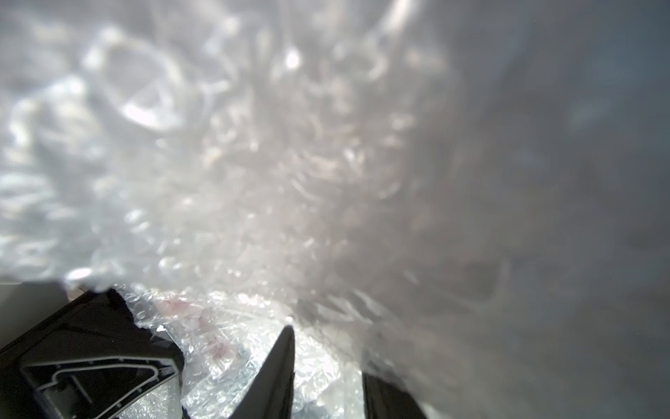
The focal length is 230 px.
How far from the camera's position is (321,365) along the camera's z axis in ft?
0.430

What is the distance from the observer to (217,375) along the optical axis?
14.8 centimetres

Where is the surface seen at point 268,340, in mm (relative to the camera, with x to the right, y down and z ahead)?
(-35, 72, 135)

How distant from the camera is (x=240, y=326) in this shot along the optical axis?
13.8 cm

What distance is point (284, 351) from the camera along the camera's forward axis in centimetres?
7.9

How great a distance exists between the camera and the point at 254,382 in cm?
6.7

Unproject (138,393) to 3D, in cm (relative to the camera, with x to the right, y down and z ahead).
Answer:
(-12.0, 11.1, 14.8)

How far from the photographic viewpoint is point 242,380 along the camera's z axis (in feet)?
0.478

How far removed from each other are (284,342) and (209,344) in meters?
0.089

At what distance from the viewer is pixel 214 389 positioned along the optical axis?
0.503 ft

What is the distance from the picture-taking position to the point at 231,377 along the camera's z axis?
0.147 metres

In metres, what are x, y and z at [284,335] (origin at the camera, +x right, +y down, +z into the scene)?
(-0.016, 0.044, 0.085)

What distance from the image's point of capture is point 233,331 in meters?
0.140
